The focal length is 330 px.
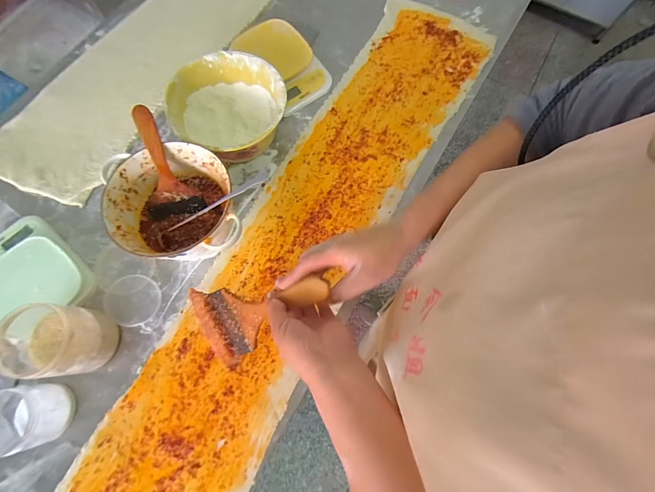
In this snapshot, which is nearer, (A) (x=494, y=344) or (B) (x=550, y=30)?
(A) (x=494, y=344)

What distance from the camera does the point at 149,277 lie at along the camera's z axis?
56.9 centimetres

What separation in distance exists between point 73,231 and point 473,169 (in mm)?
672

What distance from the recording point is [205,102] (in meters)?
0.643

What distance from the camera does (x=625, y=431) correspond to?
120 mm

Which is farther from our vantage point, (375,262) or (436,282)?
(375,262)

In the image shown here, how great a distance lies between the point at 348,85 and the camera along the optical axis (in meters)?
0.692

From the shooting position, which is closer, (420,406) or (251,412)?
(420,406)

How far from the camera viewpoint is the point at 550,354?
0.158 m

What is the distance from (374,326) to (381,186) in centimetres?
26.6

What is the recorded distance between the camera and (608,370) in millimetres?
130

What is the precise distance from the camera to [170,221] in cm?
56.6

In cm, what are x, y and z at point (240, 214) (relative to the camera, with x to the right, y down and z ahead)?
(-16.0, -5.8, 60.8)

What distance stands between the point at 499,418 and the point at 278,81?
60.0cm

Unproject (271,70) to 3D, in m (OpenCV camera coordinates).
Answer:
(-0.102, -0.315, 0.594)

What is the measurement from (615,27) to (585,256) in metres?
2.491

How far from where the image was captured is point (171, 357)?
1.733 ft

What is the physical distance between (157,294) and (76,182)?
0.274 m

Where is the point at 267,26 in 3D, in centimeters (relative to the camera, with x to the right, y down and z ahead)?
(-12.9, -47.2, 71.0)

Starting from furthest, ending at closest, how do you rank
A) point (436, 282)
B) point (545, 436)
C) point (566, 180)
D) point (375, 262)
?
point (375, 262) > point (436, 282) > point (566, 180) > point (545, 436)

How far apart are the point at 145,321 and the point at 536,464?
0.570m

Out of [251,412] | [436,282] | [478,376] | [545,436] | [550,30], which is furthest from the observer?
[550,30]

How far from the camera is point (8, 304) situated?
536mm
